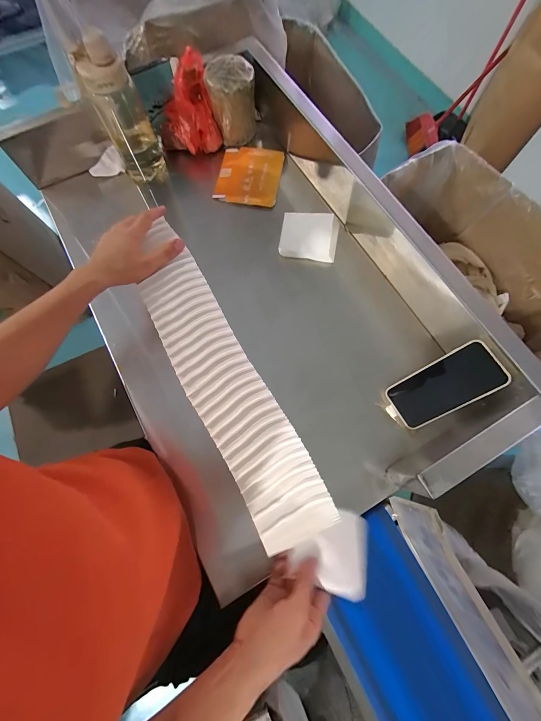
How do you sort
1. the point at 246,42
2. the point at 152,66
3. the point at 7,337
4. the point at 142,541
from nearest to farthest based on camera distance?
1. the point at 142,541
2. the point at 7,337
3. the point at 152,66
4. the point at 246,42

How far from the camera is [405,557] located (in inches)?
17.56

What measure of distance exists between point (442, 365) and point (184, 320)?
2.617ft

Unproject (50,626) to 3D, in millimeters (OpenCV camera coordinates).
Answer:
(-136, 164, 178)

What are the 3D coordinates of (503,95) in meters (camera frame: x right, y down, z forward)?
(1.034, -1.176, 1.283)

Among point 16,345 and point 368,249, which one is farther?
point 368,249

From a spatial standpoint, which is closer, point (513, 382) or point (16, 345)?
point (16, 345)

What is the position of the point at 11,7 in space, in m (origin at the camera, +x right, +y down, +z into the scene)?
(-1.329, -1.807, 1.484)

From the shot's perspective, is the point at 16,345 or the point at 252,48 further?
the point at 252,48

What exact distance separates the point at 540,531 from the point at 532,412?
1.396 ft

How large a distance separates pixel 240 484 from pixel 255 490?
0.02 meters

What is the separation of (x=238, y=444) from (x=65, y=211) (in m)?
0.64

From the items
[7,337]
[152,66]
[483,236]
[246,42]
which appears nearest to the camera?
[7,337]

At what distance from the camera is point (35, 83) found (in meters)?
1.65

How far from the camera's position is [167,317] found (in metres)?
0.42

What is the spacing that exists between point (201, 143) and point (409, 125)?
5.839 ft

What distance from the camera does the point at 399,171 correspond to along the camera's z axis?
0.71 meters

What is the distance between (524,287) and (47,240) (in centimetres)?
169.2

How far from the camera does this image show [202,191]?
0.58m

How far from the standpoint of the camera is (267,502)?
34.7 centimetres

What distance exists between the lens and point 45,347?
37.6cm

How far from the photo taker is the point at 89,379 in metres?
1.35

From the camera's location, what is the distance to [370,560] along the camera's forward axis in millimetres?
457
